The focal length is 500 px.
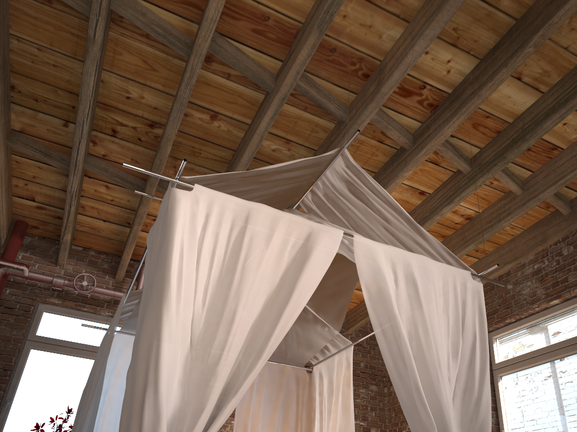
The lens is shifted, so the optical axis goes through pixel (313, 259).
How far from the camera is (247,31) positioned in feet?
10.5

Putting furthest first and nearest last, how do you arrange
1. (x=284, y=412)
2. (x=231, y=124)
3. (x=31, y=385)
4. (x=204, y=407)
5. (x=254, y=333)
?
(x=31, y=385)
(x=284, y=412)
(x=231, y=124)
(x=254, y=333)
(x=204, y=407)

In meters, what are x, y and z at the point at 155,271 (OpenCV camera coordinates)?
(-0.67, 0.05, 2.11)

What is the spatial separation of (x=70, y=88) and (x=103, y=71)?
1.07 ft

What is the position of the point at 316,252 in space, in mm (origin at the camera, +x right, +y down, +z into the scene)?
(18, -32, 2387)

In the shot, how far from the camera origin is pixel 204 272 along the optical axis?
214 centimetres

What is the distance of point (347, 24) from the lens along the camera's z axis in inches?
124

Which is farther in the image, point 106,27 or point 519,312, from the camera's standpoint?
point 519,312

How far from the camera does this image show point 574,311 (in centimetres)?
439

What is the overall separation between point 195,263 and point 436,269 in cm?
133

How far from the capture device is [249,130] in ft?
12.6

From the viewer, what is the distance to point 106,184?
4.54m

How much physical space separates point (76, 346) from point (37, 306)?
578 mm

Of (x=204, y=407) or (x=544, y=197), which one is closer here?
(x=204, y=407)

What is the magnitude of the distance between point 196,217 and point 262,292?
44 centimetres

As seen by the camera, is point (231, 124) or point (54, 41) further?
point (231, 124)

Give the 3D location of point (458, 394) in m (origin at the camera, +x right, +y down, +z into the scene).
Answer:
(0.74, 0.69, 2.52)

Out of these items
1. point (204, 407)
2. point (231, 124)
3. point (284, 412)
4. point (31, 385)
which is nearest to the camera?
point (204, 407)

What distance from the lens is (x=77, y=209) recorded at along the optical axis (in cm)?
476

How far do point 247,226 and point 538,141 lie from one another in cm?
279

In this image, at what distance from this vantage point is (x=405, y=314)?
255 centimetres

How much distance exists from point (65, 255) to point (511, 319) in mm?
4541

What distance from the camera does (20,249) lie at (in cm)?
517
